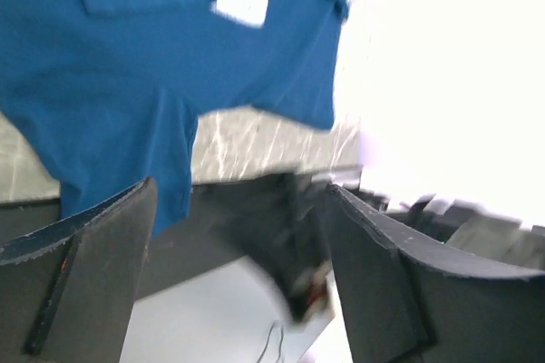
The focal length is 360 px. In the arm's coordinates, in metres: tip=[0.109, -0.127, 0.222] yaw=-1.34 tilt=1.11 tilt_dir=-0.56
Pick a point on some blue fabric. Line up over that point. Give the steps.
Blue fabric: at (106, 91)
Where the gripper would land: (22, 136)
Offset right in the picture ≈ 0.073 m
Offset up in the picture ≈ 0.031 m
Picture right, in the arm's axes = (cos(yaw), sin(yaw)) = (cos(-1.34), sin(-1.34)) = (0.229, -0.973)
Picture up, in the arm's axes = (-sin(yaw), cos(yaw)) = (0.973, 0.229)
Move = offset right × picture right + offset up × picture up = 0.073 × (0.229, -0.973) + 0.031 × (0.973, 0.229) = (0.047, -0.064) m
Target = tip + move = (0.109, -0.127) + (0.047, -0.064) = (0.156, -0.191) m
Length of the move = √(0.047² + (-0.064)²) = 0.079 m
Lined up before moving (within 0.02 m)? 0.079 ≥ 0.02, so no
